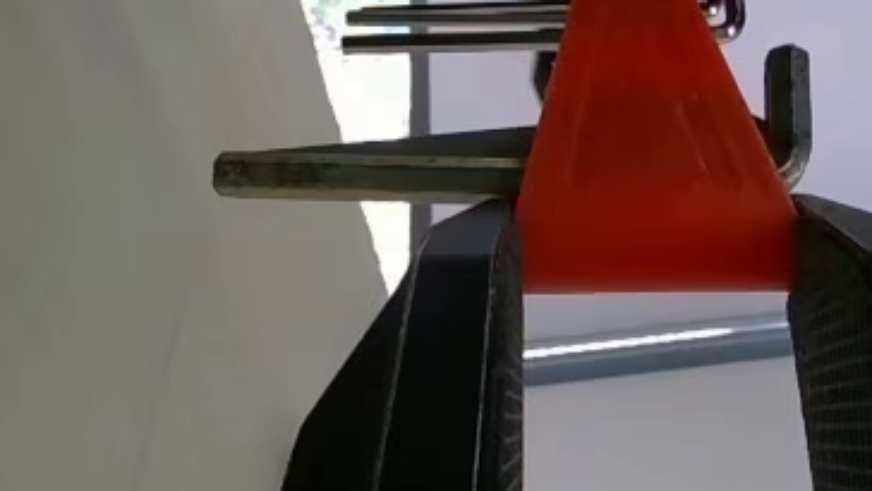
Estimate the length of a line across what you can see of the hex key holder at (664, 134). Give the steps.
Real size ≈ 2.5 cm
Endpoints: (537, 134), (763, 134)
Size in the image = 763 - 537 = 226 px
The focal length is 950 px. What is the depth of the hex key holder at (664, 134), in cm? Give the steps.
Distance = focal length * real size / size in the image = 950 * 2.5 / 226 = 10.5 cm
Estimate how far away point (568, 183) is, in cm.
10.0
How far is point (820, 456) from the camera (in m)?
0.08
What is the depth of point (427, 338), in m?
0.07
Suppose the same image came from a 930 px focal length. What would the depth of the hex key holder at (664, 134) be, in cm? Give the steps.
Distance = focal length * real size / size in the image = 930 * 2.5 / 226 = 10.3 cm
